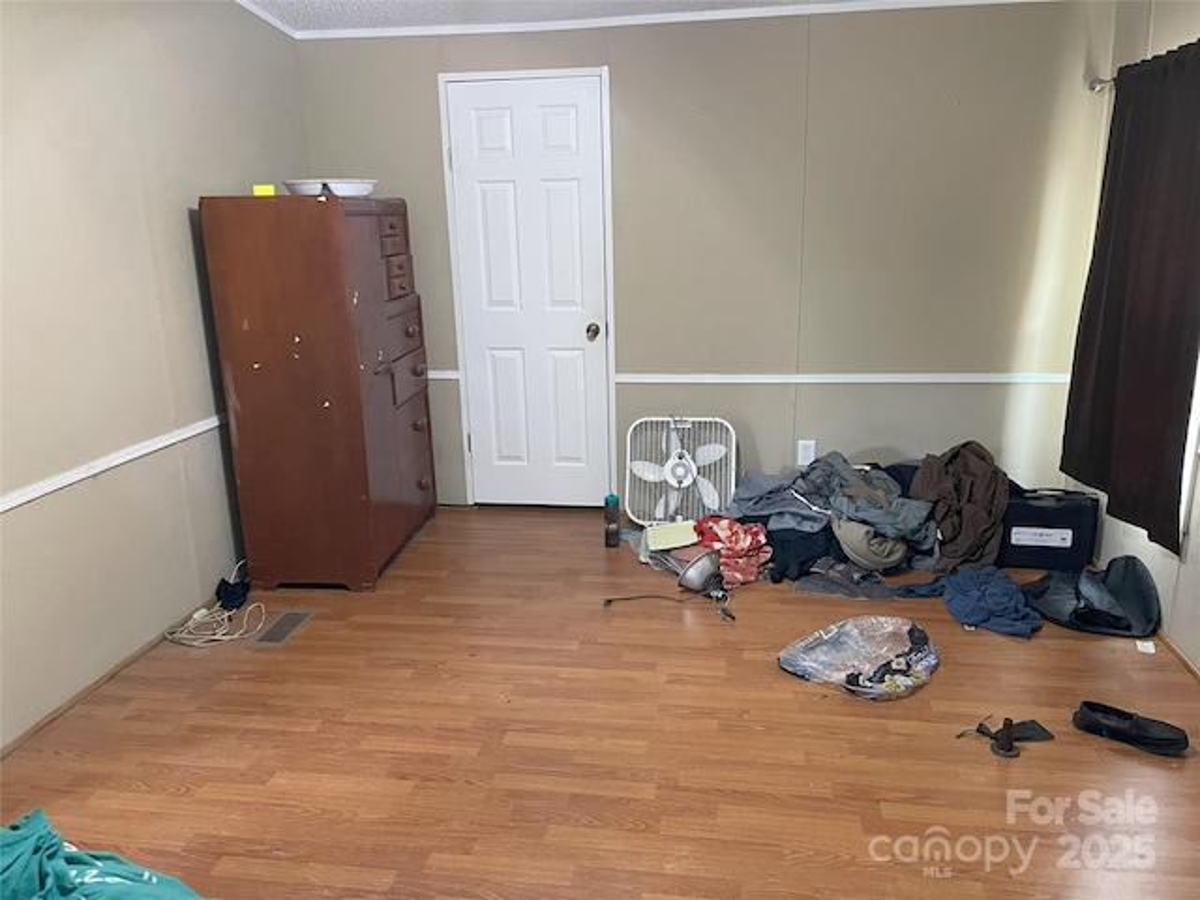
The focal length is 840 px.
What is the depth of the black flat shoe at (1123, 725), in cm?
237.9
